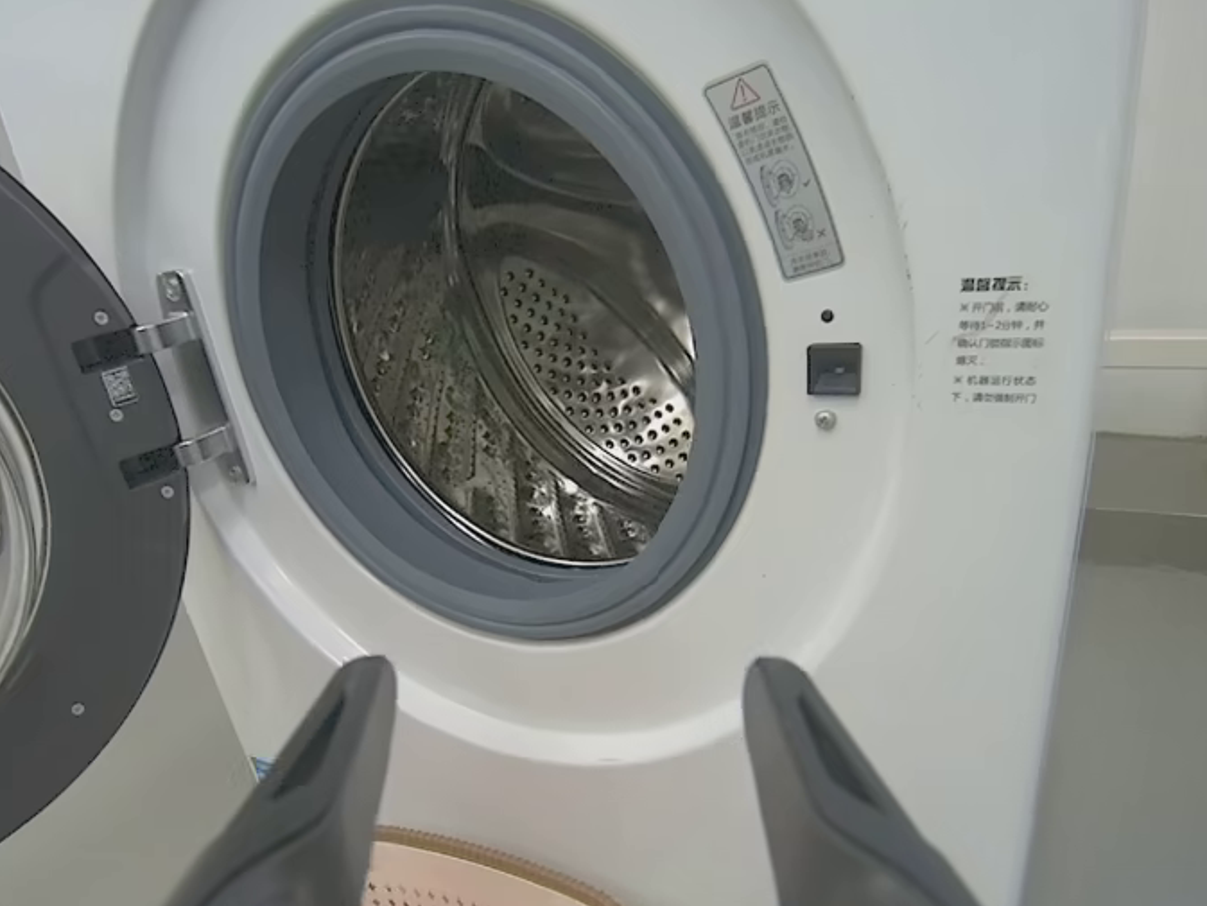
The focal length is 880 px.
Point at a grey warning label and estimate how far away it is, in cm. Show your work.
Location: (746, 95)
Edges: (737, 75), (819, 270)
Size in the image = √((819 - 737)² + (270 - 75)²) = 212 px
True size ≈ 7.9 cm
Distance = focal length × true size / size in the image = 880 × 7.9 / 212 = 32.8 cm
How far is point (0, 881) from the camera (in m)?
0.810
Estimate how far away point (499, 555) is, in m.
0.572
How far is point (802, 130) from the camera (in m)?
0.320
